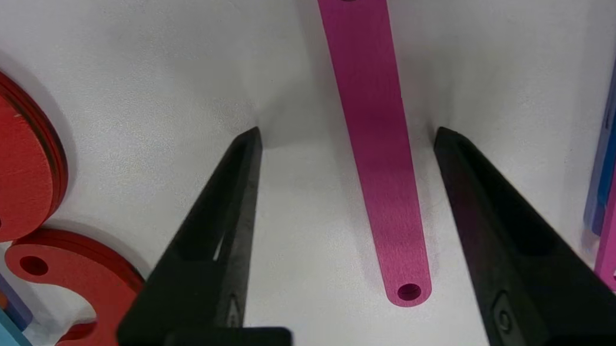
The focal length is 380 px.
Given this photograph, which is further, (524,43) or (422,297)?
(422,297)

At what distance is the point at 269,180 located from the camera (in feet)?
0.438

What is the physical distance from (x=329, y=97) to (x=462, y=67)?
0.042 meters

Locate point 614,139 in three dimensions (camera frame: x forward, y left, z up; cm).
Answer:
(11.7, -9.8, 1.1)

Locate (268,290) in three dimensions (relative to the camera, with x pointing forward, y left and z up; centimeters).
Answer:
(15.9, 1.6, -4.8)

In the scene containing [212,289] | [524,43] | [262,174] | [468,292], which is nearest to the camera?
[212,289]

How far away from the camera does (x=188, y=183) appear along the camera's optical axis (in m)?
0.135

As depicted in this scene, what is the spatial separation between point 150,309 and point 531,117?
120mm

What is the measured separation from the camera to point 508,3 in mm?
103

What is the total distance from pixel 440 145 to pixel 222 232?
0.235 feet

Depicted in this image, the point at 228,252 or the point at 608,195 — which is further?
the point at 608,195

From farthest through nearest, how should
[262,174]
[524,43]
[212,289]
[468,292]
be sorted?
1. [468,292]
2. [262,174]
3. [524,43]
4. [212,289]

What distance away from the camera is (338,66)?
0.106 m

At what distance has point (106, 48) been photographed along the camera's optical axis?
113mm

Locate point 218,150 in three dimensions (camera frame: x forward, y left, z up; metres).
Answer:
(0.129, 0.030, 0.008)

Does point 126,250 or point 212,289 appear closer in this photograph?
point 212,289

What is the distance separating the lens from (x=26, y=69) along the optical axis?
117 millimetres

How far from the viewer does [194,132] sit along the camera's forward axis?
0.412ft

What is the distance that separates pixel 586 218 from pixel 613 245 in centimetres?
1.2

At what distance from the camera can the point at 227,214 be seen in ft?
0.293

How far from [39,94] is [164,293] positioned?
0.294 feet

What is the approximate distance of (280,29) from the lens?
0.357ft
